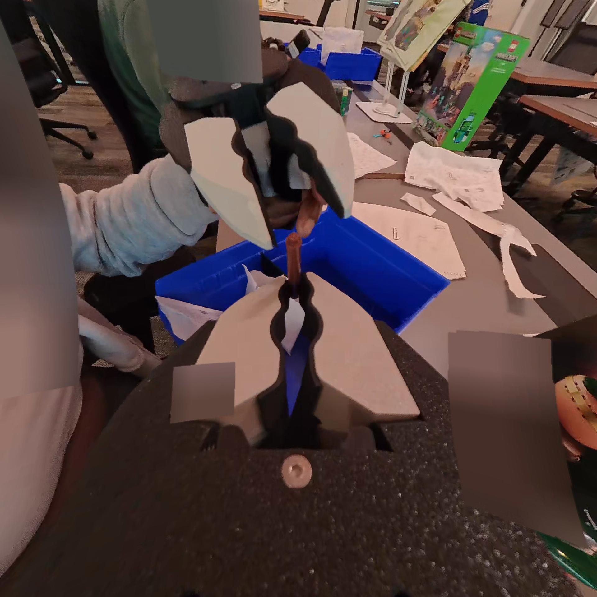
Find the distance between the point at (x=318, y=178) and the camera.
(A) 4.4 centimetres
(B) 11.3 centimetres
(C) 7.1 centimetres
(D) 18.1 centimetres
(B) 11.3 centimetres
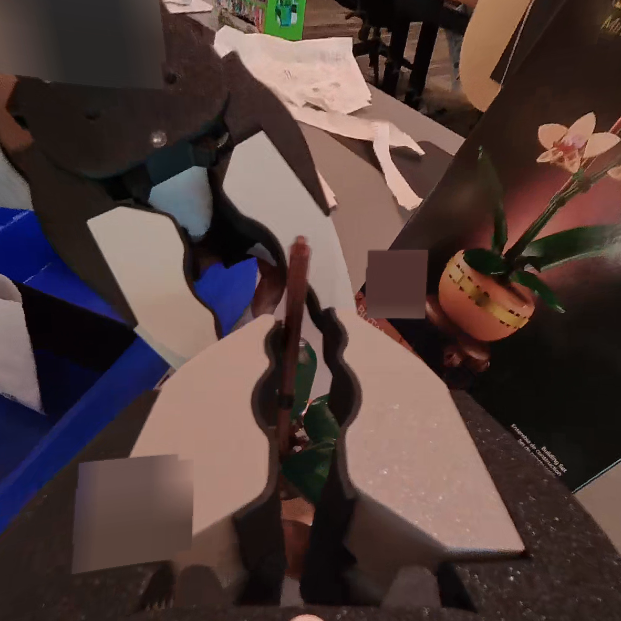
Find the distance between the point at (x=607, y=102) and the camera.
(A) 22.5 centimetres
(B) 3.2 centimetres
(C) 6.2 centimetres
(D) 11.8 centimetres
(A) 22.5 centimetres
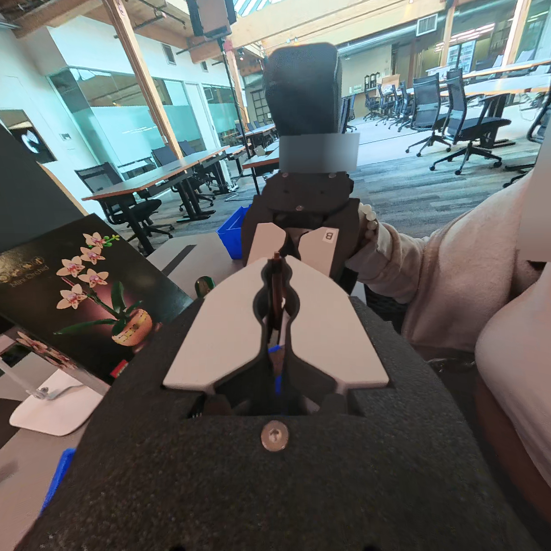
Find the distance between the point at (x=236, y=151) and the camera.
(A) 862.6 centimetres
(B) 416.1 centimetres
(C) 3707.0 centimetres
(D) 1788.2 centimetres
(B) 416.1 centimetres
